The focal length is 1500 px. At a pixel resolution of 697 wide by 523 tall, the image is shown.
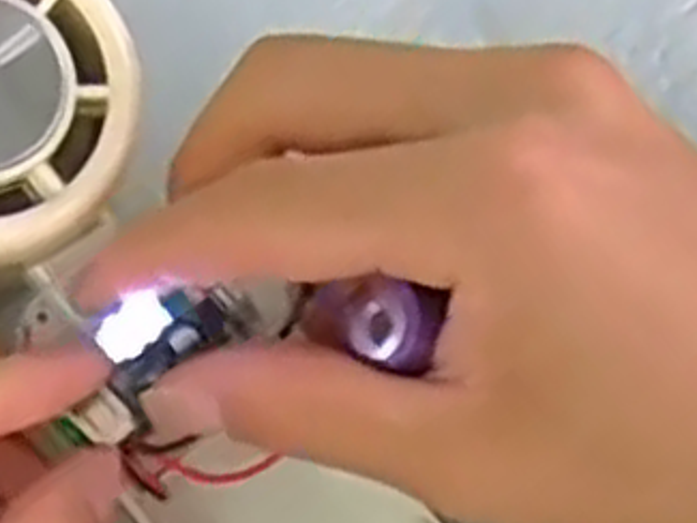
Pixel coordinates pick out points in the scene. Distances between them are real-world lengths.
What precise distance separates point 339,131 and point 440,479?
5.7 centimetres

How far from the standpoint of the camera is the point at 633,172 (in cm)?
22.4

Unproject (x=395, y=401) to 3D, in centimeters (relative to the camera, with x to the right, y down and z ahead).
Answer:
(0.7, 2.2, 23.8)

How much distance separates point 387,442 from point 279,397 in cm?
1.9

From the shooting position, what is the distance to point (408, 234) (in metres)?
0.224

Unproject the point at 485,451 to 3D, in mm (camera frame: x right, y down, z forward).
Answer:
(21, 29, 233)

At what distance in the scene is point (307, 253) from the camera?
230mm

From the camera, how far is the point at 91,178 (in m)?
0.250

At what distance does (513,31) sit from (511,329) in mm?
118

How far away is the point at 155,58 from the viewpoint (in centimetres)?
31.2

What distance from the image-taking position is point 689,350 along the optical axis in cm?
22.4

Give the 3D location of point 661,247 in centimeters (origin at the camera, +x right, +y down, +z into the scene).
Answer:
(4.4, -0.2, 22.0)

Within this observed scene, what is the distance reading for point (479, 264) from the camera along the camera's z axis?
0.220 meters

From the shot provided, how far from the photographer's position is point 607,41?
1.067 feet

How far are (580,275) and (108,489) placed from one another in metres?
0.087

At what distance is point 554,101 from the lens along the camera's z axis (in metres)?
0.226

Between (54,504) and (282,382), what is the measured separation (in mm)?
42

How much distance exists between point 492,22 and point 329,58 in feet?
0.285
